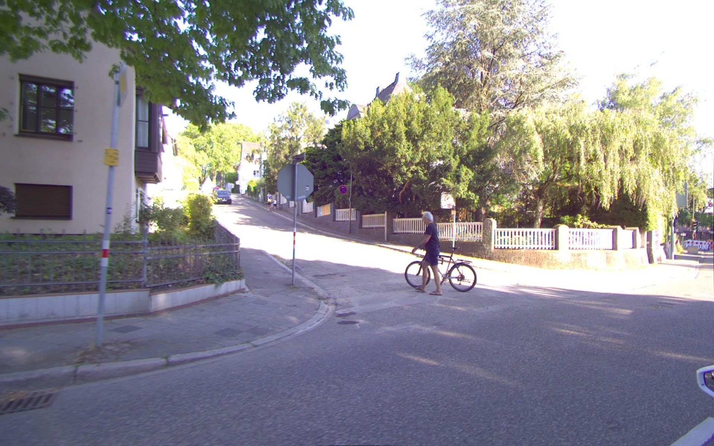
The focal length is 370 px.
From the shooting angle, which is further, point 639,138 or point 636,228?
point 636,228

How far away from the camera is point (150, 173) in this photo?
13766 millimetres

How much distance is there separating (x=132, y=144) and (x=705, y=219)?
105 m

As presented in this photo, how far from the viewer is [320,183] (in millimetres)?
27325

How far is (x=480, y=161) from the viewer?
1736cm

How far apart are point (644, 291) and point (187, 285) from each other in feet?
34.3

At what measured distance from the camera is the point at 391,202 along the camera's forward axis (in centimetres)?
2062

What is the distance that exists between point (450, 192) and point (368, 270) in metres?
7.37

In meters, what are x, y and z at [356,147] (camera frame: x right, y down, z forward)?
(-0.18, -3.95, 19.25)

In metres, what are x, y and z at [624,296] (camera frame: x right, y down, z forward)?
(5.95, 1.53, 8.22)

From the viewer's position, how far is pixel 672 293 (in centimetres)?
881

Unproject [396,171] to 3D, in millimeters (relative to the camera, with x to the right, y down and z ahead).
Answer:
(1847, -2580, 18267)

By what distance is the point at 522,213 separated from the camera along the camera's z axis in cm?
2464

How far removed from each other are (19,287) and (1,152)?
876 centimetres

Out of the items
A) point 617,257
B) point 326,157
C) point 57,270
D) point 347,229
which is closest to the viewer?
point 57,270

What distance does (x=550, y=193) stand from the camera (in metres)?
21.2

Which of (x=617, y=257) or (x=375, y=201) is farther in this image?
(x=375, y=201)

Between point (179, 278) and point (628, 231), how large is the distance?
19.8 m

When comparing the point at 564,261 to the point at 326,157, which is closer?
the point at 564,261

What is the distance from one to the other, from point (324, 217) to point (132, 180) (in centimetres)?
1579

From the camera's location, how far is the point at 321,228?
962 inches

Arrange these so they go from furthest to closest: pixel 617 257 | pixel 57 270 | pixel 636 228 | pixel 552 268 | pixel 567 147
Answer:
pixel 636 228 → pixel 567 147 → pixel 617 257 → pixel 552 268 → pixel 57 270

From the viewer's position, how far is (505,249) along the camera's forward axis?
604 inches
